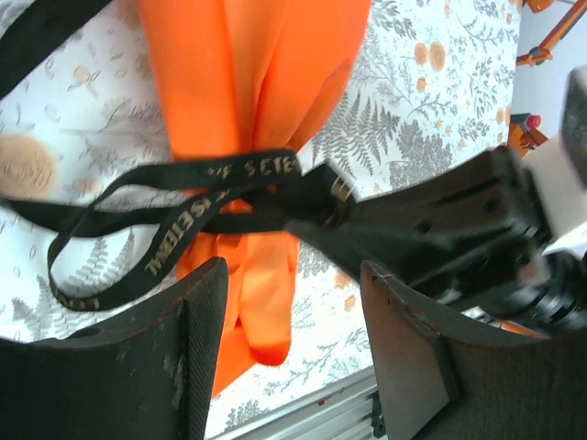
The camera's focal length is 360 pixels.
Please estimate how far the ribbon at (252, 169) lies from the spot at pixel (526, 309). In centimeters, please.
18.9 centimetres.
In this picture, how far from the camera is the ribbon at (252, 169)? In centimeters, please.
25.4 centimetres.
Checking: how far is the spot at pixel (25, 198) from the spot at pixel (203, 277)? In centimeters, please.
18.8 centimetres.
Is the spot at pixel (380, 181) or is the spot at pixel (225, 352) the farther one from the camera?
The spot at pixel (380, 181).
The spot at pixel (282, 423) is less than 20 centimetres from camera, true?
No.
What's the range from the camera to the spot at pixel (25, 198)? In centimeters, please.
23.5 centimetres.
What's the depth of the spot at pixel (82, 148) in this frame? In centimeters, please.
25.2 centimetres.
